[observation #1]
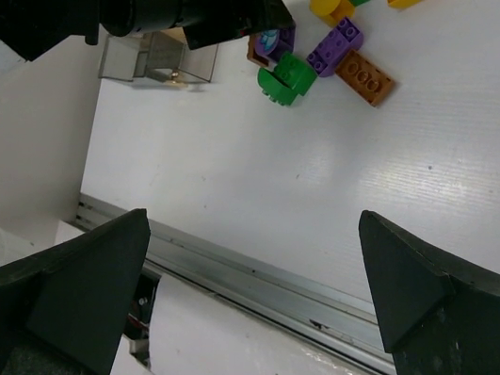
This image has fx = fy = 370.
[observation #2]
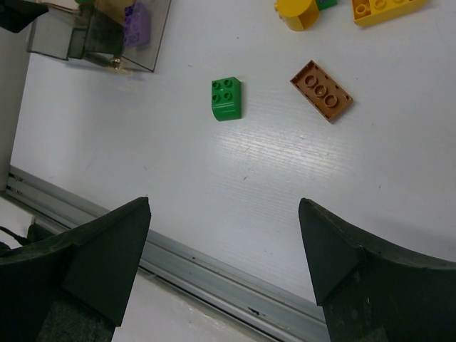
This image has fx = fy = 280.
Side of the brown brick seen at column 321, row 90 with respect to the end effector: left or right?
Right
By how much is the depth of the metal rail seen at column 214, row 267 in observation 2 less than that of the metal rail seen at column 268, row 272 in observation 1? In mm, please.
86 millimeters
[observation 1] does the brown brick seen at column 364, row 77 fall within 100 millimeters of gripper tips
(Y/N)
N
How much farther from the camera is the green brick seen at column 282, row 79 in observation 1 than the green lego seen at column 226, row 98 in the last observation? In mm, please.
105 millimeters
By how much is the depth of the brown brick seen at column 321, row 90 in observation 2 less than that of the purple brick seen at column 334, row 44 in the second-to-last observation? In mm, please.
99 millimeters
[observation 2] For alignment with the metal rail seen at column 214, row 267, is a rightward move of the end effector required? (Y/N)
N
